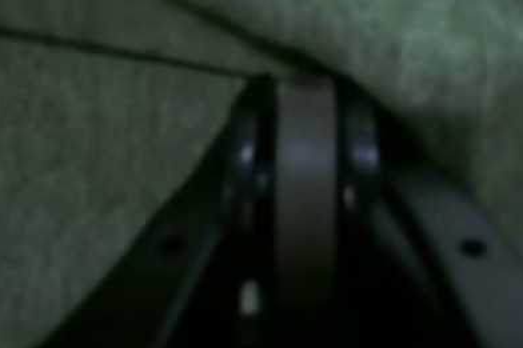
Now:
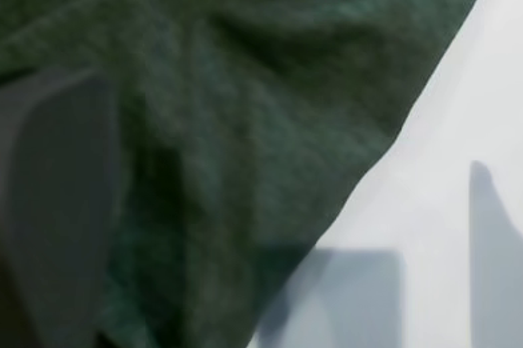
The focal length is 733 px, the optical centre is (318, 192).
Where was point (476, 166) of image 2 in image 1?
out of view
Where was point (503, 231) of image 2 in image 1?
out of view
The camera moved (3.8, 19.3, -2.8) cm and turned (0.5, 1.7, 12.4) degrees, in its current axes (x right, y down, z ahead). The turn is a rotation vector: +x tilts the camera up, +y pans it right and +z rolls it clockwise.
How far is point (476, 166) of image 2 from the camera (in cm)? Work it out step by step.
Match in image 1: out of view, so can't triangulate
Depth ≈ 17.9 cm
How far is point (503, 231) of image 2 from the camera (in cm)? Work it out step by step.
Match in image 1: out of view, so can't triangulate
Depth ≈ 18.3 cm
